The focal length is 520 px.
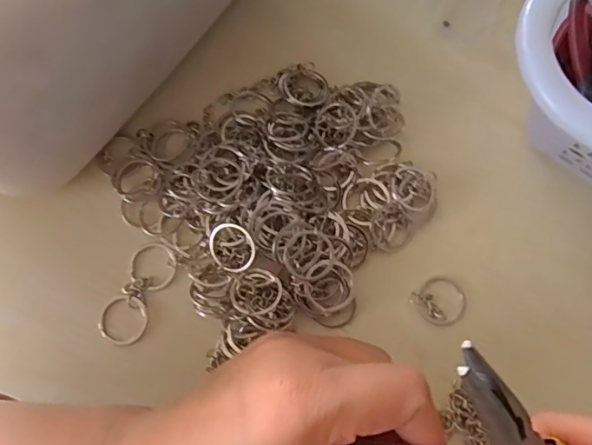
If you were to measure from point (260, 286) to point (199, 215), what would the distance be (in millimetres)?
51

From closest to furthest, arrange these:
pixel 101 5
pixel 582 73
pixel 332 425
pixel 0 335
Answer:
pixel 332 425
pixel 101 5
pixel 582 73
pixel 0 335

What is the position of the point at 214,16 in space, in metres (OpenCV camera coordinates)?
(-0.044, -0.112, 0.280)

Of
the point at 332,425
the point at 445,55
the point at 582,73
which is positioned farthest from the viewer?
the point at 445,55

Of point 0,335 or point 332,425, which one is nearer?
point 332,425

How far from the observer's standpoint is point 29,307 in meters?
0.266

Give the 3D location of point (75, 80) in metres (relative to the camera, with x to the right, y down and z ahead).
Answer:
(-0.089, -0.057, 0.209)

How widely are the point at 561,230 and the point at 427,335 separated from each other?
87 millimetres

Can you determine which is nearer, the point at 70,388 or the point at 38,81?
the point at 38,81

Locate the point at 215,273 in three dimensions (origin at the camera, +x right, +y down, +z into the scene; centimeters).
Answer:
(-4.1, 2.6, 26.4)

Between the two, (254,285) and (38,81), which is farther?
(254,285)

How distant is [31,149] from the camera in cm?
22.1

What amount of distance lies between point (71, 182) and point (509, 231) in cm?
22.7

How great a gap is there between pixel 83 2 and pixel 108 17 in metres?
0.018

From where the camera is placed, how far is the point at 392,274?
0.264 m

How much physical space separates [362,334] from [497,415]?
0.388 ft

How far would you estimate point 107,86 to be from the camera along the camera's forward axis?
23.3 cm

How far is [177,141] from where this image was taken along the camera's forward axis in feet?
0.926

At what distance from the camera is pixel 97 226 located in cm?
27.1

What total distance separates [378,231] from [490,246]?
0.058 metres

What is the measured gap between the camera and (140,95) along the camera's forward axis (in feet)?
0.879

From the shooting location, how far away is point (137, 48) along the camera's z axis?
23.0cm

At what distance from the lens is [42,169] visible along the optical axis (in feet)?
0.796
